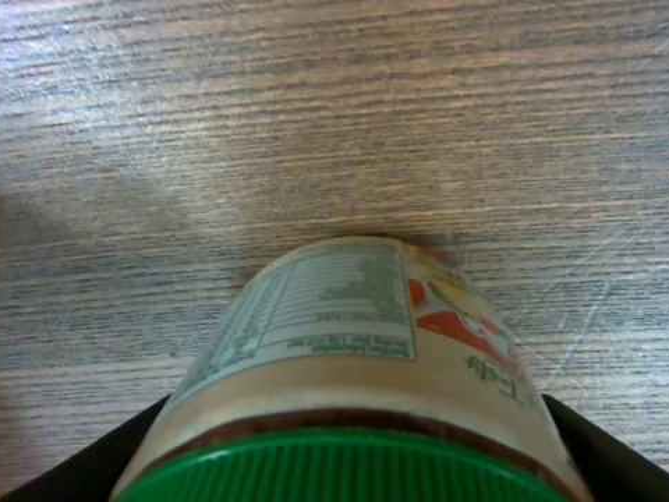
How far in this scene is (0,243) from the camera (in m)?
0.111

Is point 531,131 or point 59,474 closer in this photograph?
point 59,474

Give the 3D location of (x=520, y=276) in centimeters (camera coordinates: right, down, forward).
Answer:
(4.3, 0.6, 10.2)

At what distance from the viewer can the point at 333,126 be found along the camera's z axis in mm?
94

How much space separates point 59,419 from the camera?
0.423 ft

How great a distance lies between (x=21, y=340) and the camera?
120 millimetres

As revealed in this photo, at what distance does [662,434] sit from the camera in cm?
11.4

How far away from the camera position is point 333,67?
0.090 metres

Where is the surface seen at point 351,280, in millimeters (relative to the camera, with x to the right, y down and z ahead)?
(3, 5, 83)

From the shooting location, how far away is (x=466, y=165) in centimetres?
9.4

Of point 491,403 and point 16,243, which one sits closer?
point 491,403

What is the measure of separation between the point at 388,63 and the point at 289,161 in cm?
2.8

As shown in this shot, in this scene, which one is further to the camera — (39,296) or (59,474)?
(39,296)

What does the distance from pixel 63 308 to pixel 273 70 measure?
79mm

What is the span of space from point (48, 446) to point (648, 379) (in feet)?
0.539

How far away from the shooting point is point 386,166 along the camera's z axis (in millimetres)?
96

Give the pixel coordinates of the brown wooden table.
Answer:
[128, 113]

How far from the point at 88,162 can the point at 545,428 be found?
0.103m
